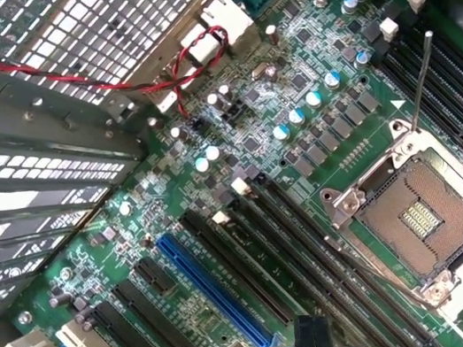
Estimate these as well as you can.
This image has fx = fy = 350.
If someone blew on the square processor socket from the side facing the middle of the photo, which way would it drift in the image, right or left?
right
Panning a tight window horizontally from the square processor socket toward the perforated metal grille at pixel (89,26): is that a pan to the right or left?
left
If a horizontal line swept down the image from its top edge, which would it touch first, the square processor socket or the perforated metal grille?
the perforated metal grille
